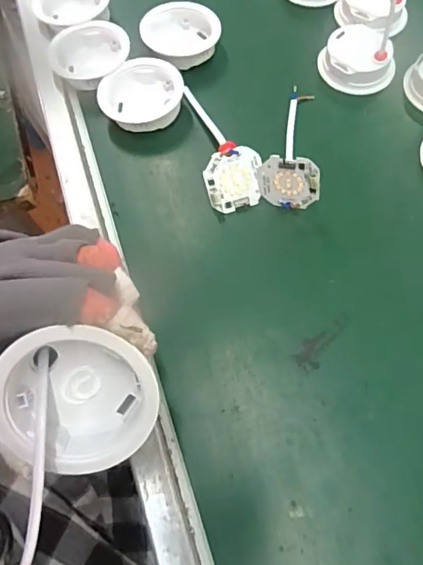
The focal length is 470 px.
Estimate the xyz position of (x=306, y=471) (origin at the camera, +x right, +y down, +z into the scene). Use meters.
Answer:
(0.065, 0.123, 0.299)

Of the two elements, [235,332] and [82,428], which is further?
[235,332]

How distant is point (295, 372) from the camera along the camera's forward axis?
0.327 m

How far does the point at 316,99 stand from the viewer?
424mm

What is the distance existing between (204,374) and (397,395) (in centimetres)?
13.6

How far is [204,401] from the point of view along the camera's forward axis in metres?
0.322

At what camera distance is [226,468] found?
30.4 cm

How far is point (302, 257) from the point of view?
1.180 ft

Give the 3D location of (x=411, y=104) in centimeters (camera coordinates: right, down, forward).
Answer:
(18.7, -16.3, 40.9)

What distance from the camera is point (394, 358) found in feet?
1.059

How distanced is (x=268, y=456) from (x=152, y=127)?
11.06 inches

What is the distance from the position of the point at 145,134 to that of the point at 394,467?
0.340 metres

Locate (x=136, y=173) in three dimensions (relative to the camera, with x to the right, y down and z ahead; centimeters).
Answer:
(-6.0, -9.3, 40.9)

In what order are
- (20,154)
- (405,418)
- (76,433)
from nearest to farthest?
(76,433)
(405,418)
(20,154)

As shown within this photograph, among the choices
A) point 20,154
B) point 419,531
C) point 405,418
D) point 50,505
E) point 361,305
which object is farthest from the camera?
point 20,154

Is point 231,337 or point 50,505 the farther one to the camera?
point 50,505

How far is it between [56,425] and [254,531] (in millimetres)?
140

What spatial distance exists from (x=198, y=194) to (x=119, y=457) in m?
0.226

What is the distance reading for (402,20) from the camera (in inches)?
17.68

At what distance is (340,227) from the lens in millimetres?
369

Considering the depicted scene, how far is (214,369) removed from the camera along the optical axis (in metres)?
0.331

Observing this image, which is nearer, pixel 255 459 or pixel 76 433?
pixel 76 433

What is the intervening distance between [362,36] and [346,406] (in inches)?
13.11
